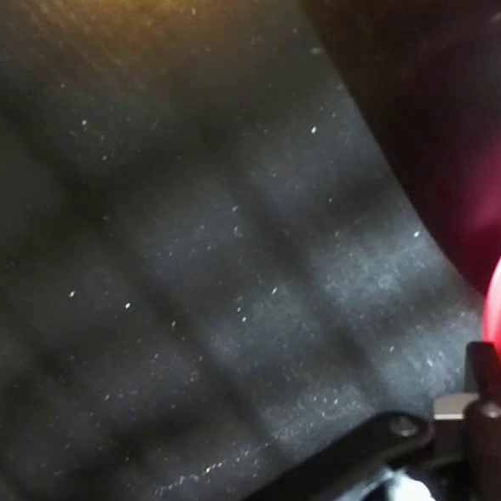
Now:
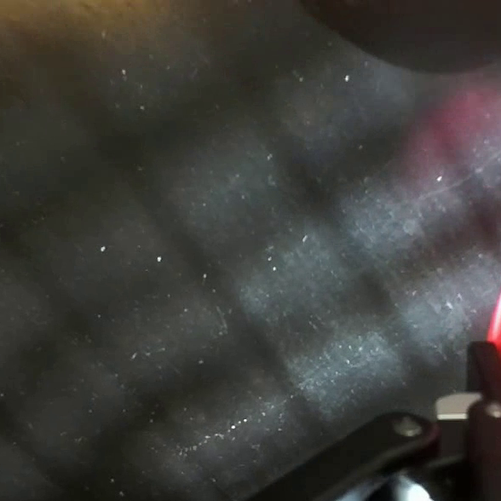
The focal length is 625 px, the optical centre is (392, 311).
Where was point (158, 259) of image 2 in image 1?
[126, 306]
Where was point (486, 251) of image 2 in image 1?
[469, 310]
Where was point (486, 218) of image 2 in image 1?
[468, 276]
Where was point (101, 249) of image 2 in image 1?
[71, 294]
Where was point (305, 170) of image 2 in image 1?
[272, 223]
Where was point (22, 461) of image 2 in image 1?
[6, 489]
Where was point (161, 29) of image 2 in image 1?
[120, 80]
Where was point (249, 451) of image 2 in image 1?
[224, 494]
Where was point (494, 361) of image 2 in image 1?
on the gripper
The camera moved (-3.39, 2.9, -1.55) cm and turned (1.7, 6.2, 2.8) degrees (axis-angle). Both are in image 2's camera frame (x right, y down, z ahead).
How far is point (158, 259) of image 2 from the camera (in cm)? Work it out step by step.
Same point in image 1: (126, 306)
Lens distortion: small
Corrected for the turn = (126, 306) rotated by (-1.7, -6.2, -2.8) degrees = (42, 340)
Shift in x = 42 − 158 = -116 px
Pixels from centre = 42 − 392 = -350 px
Depth = (focal length × move right − pixels from centre × move ahead) / shift = (625 × (-3.39) − (-350) × (-1.55)) / (-116) = (-2118.75 − 542.5) / (-116) = -2661.25 / (-116) = 22.9 cm
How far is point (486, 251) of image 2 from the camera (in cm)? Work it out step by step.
Same point in image 1: (469, 310)
Lens distortion: small
Corrected for the turn = (469, 310) rotated by (-1.7, -6.2, -2.8) degrees = (401, 326)
Shift in x = 401 − 486 = -85 px
Pixels from centre = 401 − 392 = 9 px
Depth = (focal length × move right − pixels from centre × move ahead) / shift = (625 × (-3.39) − 9 × (-1.55)) / (-85) = (-2118.75 − (-13.95)) / (-85) = -2104.8 / (-85) = 24.8 cm
